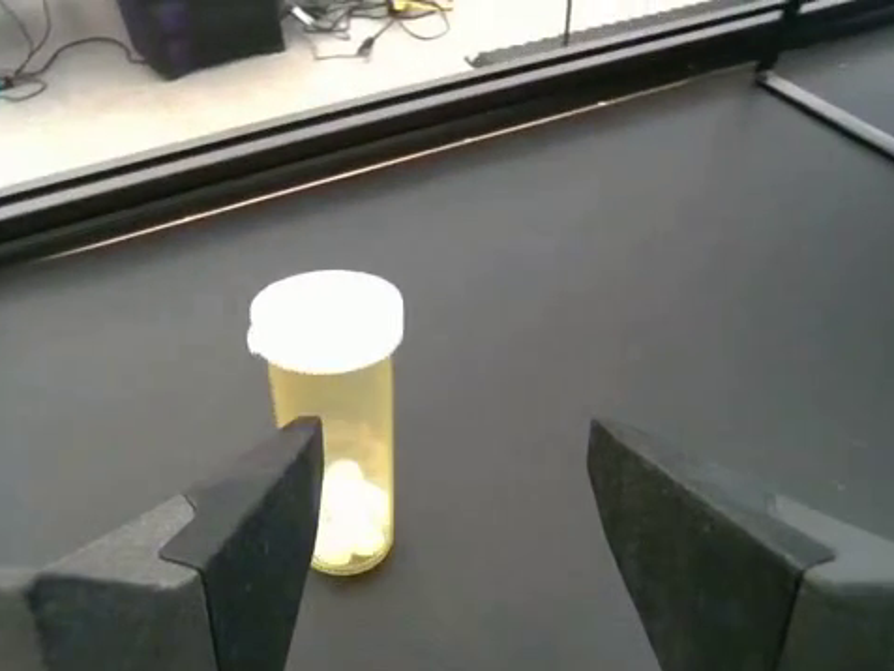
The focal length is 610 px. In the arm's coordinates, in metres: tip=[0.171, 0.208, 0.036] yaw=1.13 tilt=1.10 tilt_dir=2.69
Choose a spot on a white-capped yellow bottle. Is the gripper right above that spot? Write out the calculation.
White-capped yellow bottle: pixel (327, 315)
Spot straight below the gripper: (432, 557)
Gap right in the picture ≈ -0.023 m
Gap up in the picture ≈ 0.022 m
Picture right, in the arm's axes = (cos(yaw), sin(yaw)) = (cos(1.13), sin(1.13)) = (0.427, 0.904)
Picture up, in the arm's axes = (-sin(yaw), cos(yaw)) = (-0.904, 0.427)
Move = gap right · picture right + gap up · picture up = -0.023 · (0.427, 0.904) + 0.022 · (-0.904, 0.427) = (-0.030, -0.011) m
Target = tip + move = (0.171, 0.208) + (-0.030, -0.011) = (0.141, 0.197) m
Distance to move = √((-0.030)² + (-0.011)²) = 0.032 m
Lined up (within 0.02 m)? 0.032 ≥ 0.02, so no
